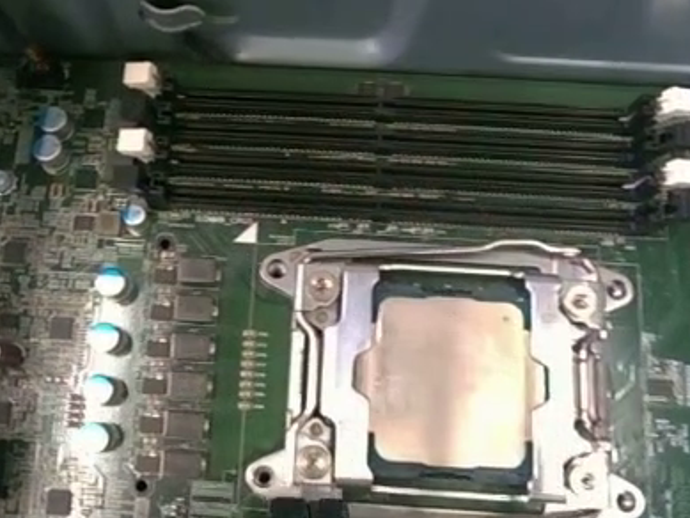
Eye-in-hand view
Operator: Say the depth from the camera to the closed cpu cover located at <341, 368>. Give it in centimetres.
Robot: about 18.6 centimetres
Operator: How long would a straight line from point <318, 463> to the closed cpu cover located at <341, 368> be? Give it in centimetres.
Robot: about 2.5 centimetres
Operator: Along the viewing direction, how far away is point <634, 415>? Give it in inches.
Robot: about 7.7 inches
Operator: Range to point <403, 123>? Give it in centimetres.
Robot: about 20.9 centimetres
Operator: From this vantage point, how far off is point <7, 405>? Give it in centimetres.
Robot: about 18.1 centimetres
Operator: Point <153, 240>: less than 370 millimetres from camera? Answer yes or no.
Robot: yes
